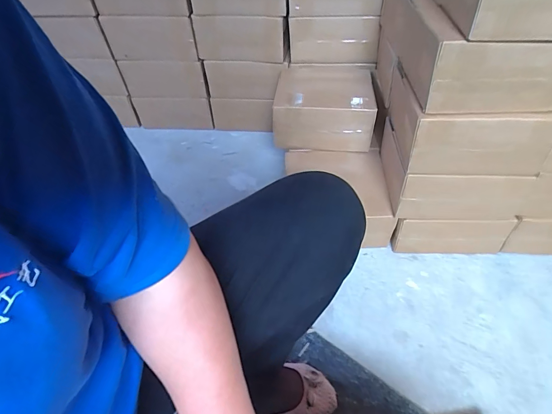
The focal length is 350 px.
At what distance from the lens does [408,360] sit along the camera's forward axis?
691 millimetres

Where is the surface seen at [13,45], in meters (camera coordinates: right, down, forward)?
(-0.132, -0.081, 0.186)

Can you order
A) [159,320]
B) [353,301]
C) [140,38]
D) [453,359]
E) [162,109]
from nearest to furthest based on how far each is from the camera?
[159,320]
[453,359]
[353,301]
[140,38]
[162,109]

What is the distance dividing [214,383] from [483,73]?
1.822 feet

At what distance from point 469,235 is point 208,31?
89.2 cm

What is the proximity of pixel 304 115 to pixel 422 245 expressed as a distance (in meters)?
0.43

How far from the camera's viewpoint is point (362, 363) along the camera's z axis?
2.299 feet

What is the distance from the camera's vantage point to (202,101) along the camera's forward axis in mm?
1204

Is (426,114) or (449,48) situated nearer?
(449,48)

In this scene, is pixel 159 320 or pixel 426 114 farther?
pixel 426 114

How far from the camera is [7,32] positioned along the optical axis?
0.18 metres

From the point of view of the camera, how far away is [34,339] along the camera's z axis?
20.3cm

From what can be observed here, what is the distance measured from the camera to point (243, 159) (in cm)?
113.8

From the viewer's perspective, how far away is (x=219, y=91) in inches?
45.44

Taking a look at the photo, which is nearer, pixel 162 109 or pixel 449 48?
pixel 449 48

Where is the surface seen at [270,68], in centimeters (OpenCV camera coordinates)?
(-1.5, -40.5, 103.6)

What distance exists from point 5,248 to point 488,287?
0.87m

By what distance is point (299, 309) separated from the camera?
41.0 centimetres

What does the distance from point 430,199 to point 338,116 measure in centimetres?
30.3

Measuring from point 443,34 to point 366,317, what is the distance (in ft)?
1.85

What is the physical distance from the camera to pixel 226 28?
38.69 inches

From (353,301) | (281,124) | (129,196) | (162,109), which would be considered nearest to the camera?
(129,196)

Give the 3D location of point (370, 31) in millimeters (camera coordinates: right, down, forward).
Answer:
(252, -464, 915)
